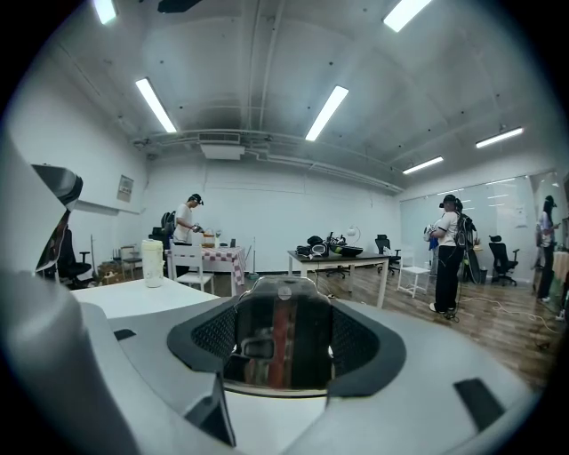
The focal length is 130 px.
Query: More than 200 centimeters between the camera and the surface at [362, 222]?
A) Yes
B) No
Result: A)
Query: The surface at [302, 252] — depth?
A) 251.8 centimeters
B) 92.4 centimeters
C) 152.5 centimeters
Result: C)
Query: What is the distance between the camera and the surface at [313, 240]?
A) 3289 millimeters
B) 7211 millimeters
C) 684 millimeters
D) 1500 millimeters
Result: D)
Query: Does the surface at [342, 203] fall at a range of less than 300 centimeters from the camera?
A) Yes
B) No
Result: B)
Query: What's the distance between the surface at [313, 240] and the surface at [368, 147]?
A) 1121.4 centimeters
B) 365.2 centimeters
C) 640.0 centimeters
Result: B)
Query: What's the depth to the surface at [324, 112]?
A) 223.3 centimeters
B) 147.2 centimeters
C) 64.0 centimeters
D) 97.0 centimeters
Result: B)
